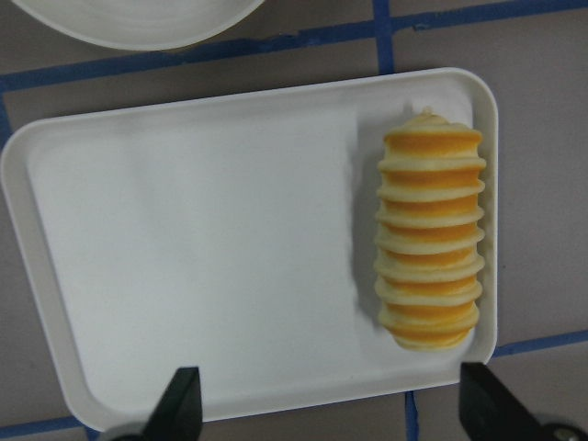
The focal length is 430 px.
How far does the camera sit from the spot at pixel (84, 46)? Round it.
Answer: Around 25 centimetres
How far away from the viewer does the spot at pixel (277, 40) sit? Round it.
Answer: Around 26 centimetres
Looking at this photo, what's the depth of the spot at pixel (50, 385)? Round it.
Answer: Around 31 centimetres
